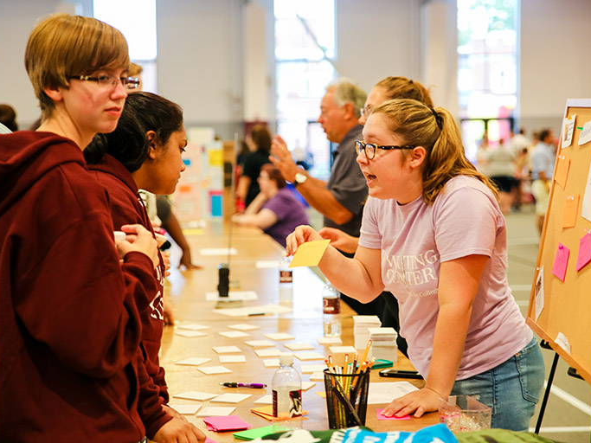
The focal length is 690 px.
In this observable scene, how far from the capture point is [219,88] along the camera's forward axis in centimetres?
1784

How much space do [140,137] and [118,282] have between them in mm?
614

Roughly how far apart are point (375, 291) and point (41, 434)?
1264 millimetres

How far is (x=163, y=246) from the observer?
2.23 m

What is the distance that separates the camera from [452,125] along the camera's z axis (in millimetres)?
1958

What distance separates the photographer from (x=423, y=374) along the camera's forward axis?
1.94m

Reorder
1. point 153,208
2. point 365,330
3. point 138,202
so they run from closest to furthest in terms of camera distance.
1. point 138,202
2. point 365,330
3. point 153,208

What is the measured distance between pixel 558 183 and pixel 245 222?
3666mm

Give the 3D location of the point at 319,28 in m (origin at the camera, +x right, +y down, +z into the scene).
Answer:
(0.64, -5.11, 18.30)

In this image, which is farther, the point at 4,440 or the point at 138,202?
the point at 138,202

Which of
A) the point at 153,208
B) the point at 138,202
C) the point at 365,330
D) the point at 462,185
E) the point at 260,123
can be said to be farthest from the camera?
the point at 260,123

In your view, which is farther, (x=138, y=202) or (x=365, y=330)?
(x=365, y=330)

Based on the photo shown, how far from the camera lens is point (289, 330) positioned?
9.21ft

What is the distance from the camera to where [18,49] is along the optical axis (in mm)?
17385

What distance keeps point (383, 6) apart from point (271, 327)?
54.4 feet

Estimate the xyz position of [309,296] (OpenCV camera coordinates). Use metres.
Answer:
(0.07, 0.38, 3.52)

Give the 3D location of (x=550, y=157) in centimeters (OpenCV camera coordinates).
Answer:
(515, -128, 1398)

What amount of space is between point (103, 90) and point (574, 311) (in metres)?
1.30

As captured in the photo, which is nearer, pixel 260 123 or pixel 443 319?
pixel 443 319

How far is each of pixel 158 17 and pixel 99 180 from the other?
1727 centimetres

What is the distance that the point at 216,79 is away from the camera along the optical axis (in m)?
17.8

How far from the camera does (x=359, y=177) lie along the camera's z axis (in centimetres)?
366

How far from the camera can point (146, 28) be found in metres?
17.8
